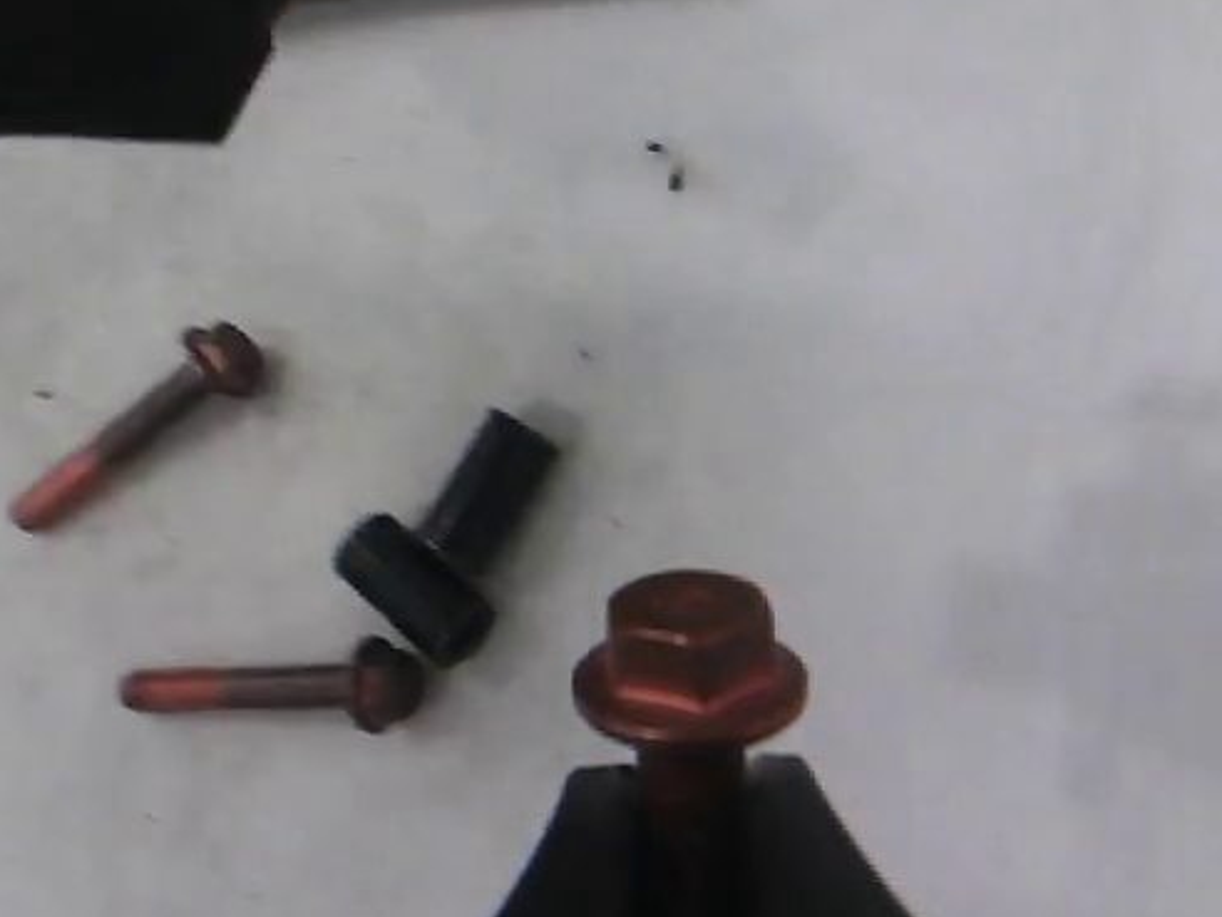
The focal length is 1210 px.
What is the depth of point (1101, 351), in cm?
25.8
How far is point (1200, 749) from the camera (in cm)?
23.9
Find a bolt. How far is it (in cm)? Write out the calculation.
Location: (224, 364)
Endpoints: (20, 494), (252, 341)
Apparent size = sqrt((252 - 20)**2 + (494 - 341)**2) = 278 px
True size ~ 7.0 cm
Distance from the camera = focal length * true size / apparent size = 1210 * 7.0 / 278 = 30.5 cm
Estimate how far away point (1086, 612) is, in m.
0.248
